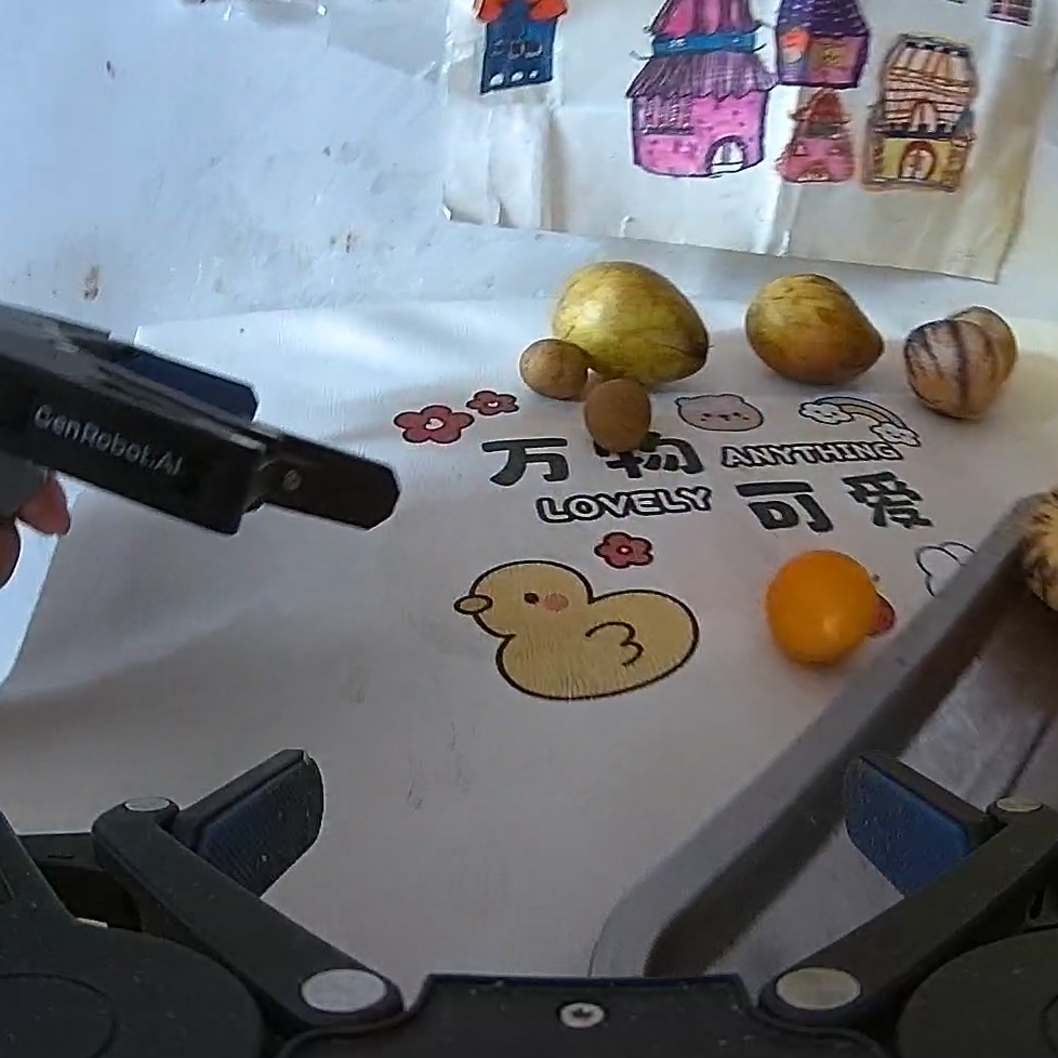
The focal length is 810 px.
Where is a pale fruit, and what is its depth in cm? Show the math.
Position in the image: (636, 327)
Endpoints: (572, 274), (689, 374)
Size in pixels = √((689 − 572)² + (374 − 274)²) = 154 px
Actual size ≈ 6.7 cm
Distance from the camera = focal length × actual size / size in pixels = 810 × 6.7 / 154 = 35.2 cm
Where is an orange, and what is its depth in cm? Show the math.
Position in the image: (822, 600)
Endpoints: (769, 627), (873, 585)
Size in pixels = √((873 − 769)² + (627 − 585)²) = 112 px
Actual size ≈ 3.3 cm
Distance from the camera = focal length × actual size / size in pixels = 810 × 3.3 / 112 = 23.9 cm
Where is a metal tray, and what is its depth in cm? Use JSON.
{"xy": [991, 693], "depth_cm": 22.5}
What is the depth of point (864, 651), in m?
0.238
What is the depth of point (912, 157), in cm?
40.3
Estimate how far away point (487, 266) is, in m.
0.417
